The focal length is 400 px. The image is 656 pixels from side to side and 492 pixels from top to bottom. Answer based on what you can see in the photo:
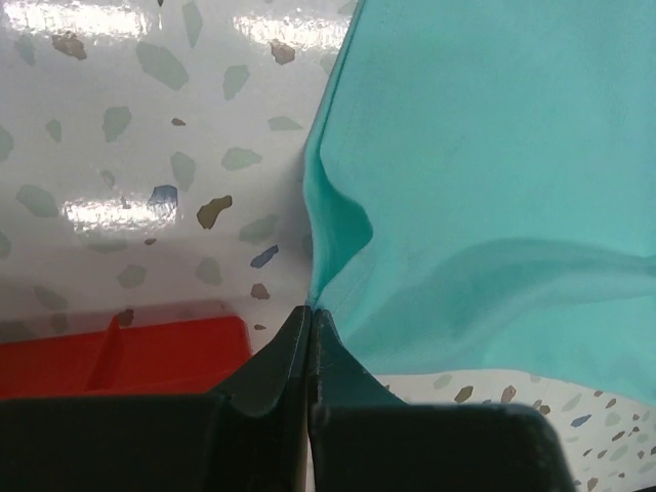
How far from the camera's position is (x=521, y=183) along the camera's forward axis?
21.9cm

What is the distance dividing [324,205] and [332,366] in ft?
0.384

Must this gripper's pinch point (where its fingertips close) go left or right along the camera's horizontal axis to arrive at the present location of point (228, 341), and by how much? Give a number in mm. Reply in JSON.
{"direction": "left", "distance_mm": 42}

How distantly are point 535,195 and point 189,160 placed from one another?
0.184 meters

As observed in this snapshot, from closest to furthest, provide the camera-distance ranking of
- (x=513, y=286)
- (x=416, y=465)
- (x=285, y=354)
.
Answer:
(x=416, y=465) → (x=285, y=354) → (x=513, y=286)

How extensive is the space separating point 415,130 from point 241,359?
0.134 m

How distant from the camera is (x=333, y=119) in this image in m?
0.181

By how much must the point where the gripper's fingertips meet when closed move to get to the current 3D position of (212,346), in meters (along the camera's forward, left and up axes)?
(0.034, 0.048, -0.020)

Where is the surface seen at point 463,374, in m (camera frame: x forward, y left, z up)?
(0.271, -0.088, -0.085)

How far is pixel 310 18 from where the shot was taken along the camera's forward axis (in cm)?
16.1

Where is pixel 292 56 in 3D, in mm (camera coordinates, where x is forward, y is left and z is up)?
(165, 18, 80)

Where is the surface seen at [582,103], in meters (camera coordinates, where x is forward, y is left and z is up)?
(0.208, -0.131, 0.077)

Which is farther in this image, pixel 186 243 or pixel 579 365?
pixel 579 365

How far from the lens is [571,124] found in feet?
0.696

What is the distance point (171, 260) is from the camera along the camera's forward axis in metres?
0.188

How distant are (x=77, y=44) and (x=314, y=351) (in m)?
0.143

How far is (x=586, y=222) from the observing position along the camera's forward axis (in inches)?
9.45

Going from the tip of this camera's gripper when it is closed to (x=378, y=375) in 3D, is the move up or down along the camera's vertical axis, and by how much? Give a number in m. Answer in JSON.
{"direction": "down", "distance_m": 0.055}

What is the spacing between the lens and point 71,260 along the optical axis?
176 millimetres

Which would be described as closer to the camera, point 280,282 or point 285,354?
point 285,354

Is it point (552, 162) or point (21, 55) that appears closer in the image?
point (21, 55)

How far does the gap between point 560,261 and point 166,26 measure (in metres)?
0.242

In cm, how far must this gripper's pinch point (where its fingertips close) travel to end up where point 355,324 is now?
8.1

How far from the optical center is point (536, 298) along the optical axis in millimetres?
247

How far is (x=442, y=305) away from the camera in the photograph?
23.4cm

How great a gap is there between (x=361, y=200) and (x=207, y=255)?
8.0cm

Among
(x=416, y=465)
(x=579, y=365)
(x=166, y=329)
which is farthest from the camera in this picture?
(x=579, y=365)
